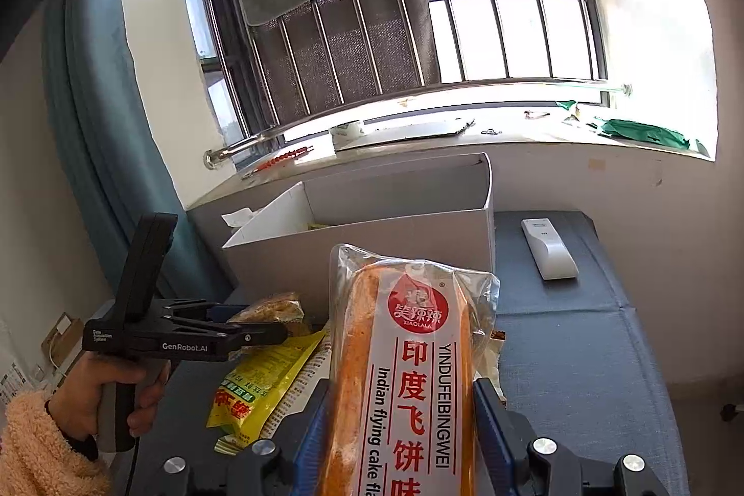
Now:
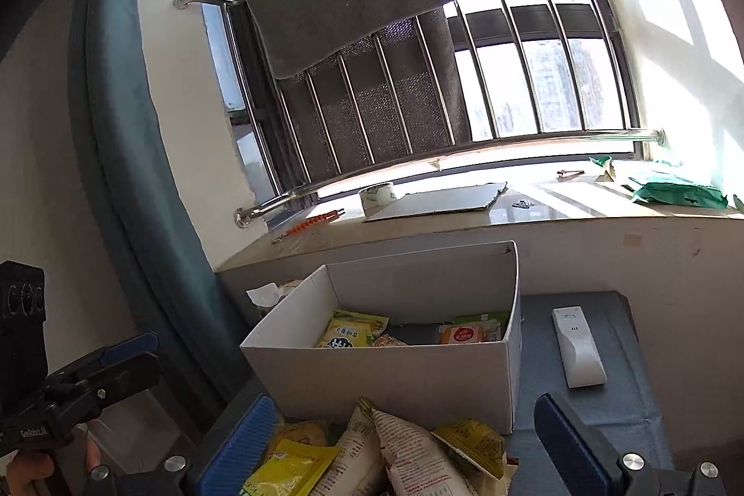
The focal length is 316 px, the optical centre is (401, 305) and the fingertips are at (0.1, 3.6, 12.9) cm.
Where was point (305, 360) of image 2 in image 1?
[290, 247]
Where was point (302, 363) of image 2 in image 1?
[287, 251]
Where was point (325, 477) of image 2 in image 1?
[314, 356]
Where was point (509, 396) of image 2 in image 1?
[490, 266]
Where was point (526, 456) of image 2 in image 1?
[510, 334]
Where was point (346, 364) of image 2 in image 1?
[328, 246]
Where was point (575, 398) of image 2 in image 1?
[549, 289]
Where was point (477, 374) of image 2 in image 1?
[456, 238]
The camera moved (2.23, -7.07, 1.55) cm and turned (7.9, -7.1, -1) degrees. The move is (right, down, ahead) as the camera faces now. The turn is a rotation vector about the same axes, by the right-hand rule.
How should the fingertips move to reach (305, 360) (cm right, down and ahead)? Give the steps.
Match in image 1: (290, 247)
Lens distortion: too large to triangulate
Estimated depth ≈ 29.4 cm
Right of the camera ≈ -9.3 cm
Down from the camera ≈ 5.3 cm
From the fingertips = (right, down, depth) - fingertips = (-9.3, 5.3, 29.4) - (0.1, 3.6, 12.9) = (-9.4, 1.7, 16.5) cm
If I closed now, would that point be between the fingertips? no
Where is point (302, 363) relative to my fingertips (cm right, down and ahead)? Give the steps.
Match in image 1: (287, 251)
Lens distortion: too large to triangulate
Estimated depth ≈ 29.8 cm
Right of the camera ≈ -9.7 cm
Down from the camera ≈ 5.7 cm
From the fingertips = (right, down, depth) - fingertips = (-9.7, 5.7, 29.8) - (0.1, 3.6, 12.9) = (-9.8, 2.1, 16.9) cm
If I closed now, would that point be between the fingertips? no
